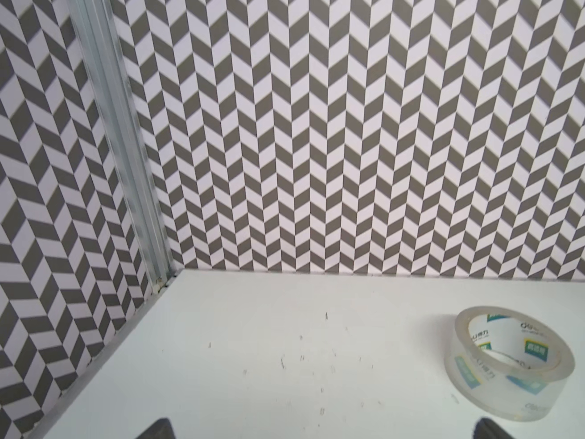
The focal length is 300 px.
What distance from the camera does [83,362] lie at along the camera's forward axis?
367mm

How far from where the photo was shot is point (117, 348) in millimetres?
384

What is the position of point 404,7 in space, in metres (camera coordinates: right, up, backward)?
(0.135, 0.232, -0.378)

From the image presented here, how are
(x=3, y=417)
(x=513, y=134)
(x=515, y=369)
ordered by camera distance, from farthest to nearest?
(x=513, y=134)
(x=3, y=417)
(x=515, y=369)

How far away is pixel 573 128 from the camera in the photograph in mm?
399

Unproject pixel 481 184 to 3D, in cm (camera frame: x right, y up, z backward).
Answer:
(28.5, 4.7, -43.6)

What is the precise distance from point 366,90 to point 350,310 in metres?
0.278

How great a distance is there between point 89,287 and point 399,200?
44.0 centimetres

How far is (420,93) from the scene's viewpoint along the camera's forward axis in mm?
406

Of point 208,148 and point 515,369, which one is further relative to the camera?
point 208,148

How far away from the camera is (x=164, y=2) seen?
0.402 m

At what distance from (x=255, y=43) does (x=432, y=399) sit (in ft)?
1.416

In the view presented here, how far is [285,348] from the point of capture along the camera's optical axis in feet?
1.117

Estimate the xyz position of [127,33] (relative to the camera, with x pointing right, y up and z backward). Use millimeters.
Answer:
(-199, 208, -414)

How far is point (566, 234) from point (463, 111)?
25.4cm

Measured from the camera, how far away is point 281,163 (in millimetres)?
453

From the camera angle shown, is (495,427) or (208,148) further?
(208,148)

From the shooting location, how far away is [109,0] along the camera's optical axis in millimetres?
405

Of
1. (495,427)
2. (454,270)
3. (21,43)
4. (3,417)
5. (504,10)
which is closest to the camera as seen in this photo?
(495,427)

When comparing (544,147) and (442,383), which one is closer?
(442,383)

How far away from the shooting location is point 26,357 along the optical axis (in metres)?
0.306

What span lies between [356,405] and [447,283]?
0.288 m

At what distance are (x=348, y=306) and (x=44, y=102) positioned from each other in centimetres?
41.0
